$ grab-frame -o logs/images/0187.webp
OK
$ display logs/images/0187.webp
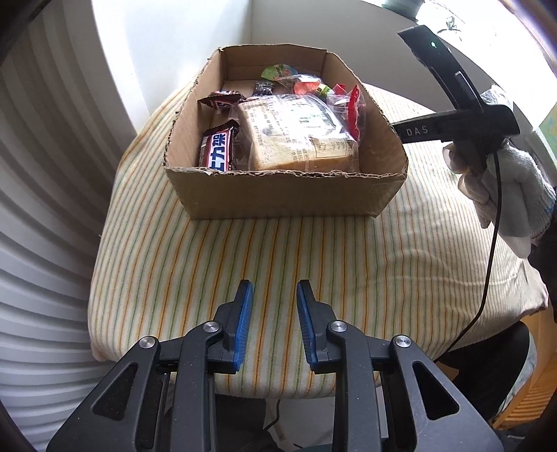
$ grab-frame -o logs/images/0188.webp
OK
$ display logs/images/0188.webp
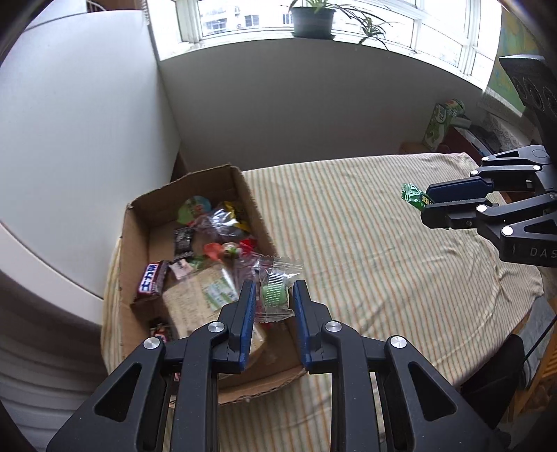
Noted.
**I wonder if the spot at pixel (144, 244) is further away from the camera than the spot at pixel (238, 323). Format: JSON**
{"value": true}

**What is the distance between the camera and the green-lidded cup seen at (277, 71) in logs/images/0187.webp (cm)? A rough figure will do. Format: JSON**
{"value_cm": 24}

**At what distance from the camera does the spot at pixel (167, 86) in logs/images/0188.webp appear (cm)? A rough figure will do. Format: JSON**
{"value_cm": 49}

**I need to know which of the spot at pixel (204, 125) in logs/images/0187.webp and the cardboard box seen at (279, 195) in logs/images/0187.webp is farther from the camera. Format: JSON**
{"value": "spot at pixel (204, 125) in logs/images/0187.webp"}

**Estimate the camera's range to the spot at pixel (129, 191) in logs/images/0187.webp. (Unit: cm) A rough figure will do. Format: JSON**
{"value_cm": 17}

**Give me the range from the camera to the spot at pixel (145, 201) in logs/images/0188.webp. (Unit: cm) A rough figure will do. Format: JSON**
{"value_cm": 25}

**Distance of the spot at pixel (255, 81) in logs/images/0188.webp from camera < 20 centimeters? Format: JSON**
{"value": false}

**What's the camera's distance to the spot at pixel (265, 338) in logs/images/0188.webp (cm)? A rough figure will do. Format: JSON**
{"value_cm": 17}

